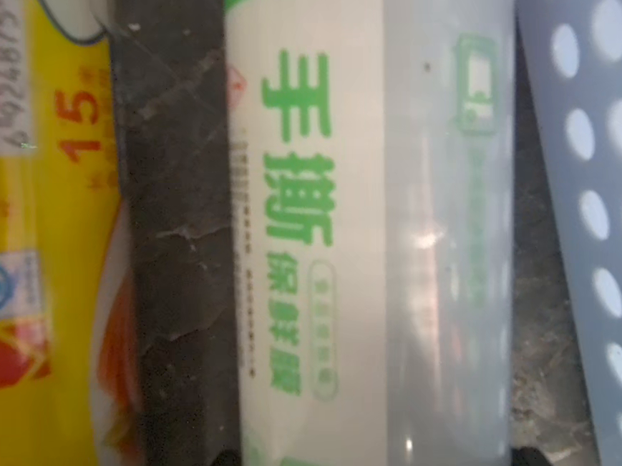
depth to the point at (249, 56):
6.5 cm.
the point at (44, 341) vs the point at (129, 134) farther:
The point at (129, 134).
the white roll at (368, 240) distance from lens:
6.1 cm.
